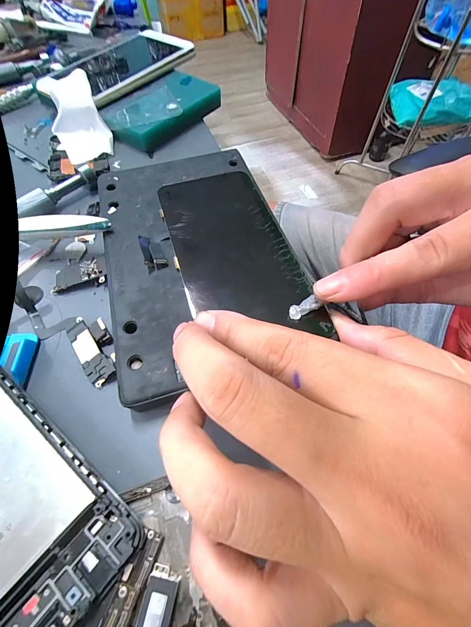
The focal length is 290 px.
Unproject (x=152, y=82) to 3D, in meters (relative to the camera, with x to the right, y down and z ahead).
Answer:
(-0.082, -0.228, 0.283)

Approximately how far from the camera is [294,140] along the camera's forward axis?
60.31 inches

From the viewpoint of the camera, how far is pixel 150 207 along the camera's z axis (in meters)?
0.20

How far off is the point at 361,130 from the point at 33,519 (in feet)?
5.50

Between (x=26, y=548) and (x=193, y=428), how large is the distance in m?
0.07

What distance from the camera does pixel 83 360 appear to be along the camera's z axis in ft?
0.50

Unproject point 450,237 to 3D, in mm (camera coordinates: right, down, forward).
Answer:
(95, -34, 127)

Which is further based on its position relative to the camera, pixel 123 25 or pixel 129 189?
pixel 123 25

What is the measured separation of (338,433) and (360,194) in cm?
141.1

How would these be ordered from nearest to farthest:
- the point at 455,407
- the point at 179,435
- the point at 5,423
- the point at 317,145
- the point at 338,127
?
the point at 455,407
the point at 179,435
the point at 5,423
the point at 338,127
the point at 317,145

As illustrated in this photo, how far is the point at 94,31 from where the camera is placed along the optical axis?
416mm

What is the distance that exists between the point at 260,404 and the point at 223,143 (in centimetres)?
174.9

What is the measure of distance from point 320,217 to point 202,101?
0.847 feet

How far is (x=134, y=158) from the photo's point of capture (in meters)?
0.25

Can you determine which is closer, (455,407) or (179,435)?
(455,407)

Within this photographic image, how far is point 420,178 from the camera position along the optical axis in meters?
0.13

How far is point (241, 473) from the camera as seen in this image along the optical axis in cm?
8.3

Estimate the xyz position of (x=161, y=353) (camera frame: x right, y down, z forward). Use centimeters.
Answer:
(-3.6, 2.0, 14.0)

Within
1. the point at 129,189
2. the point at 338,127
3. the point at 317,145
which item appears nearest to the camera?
the point at 129,189

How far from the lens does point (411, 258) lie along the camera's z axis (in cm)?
13.2

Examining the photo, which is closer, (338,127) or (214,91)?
(214,91)

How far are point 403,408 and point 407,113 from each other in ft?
4.14

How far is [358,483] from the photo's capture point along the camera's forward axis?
7.4 centimetres
